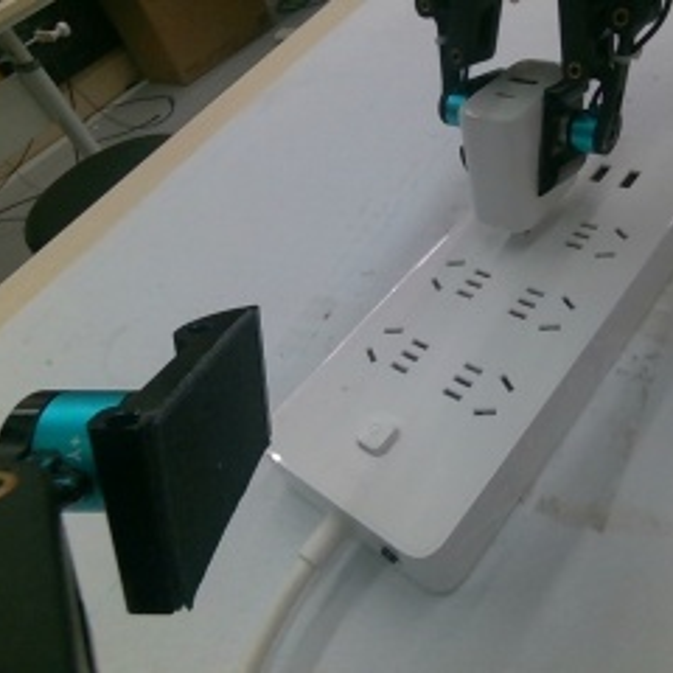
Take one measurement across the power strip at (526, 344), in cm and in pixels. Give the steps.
Physical span ≈ 9.0 cm
Endpoints: (416, 267), (593, 391)
Apparent span = √((593 - 416)² + (391 - 267)²) = 216 px
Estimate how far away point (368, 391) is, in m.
0.224
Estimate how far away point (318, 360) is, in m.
0.282
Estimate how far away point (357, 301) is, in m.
0.303
